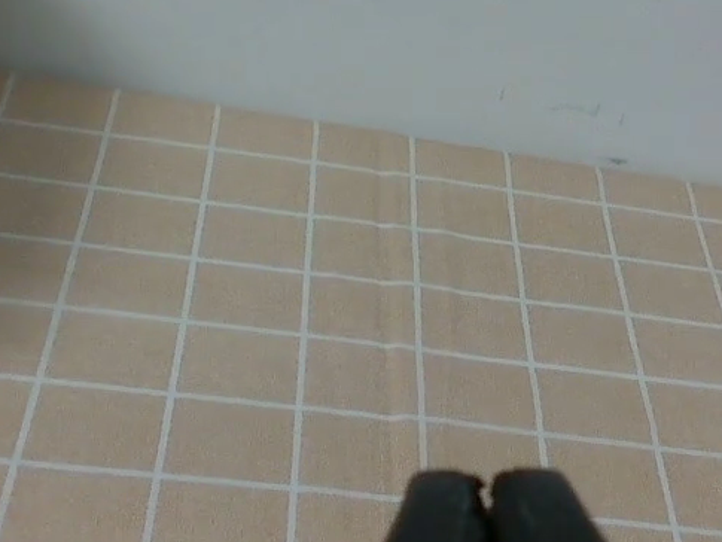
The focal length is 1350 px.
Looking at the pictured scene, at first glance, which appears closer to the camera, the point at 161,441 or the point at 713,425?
the point at 161,441

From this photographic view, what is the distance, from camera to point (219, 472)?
0.48m

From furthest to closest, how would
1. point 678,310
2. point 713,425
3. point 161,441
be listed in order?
point 678,310 → point 713,425 → point 161,441

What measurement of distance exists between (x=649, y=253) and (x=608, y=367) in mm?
88

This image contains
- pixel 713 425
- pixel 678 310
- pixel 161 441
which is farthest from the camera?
pixel 678 310

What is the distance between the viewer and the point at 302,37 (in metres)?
0.64

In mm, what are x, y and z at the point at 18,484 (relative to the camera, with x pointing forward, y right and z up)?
(467, -115, -72)

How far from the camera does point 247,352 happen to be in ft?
1.74

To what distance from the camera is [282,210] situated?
0.60 m

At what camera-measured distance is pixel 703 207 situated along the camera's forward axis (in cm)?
66.2

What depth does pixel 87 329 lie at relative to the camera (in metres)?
0.53

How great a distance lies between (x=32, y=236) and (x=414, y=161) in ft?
0.61

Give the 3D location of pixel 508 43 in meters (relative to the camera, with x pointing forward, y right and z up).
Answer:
(0.633, 0.070, 0.108)

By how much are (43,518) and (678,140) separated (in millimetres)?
366

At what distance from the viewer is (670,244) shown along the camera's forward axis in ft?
2.08

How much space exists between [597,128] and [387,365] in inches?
7.73

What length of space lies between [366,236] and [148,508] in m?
0.18

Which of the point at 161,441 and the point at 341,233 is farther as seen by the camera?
the point at 341,233

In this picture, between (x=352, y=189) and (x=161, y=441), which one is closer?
(x=161, y=441)

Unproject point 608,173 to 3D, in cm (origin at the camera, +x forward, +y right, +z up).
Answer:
(67.1, 12.4, 4.9)

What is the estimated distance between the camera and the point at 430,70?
645 millimetres

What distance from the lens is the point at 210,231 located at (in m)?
0.58

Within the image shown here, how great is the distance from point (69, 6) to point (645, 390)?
31.5cm
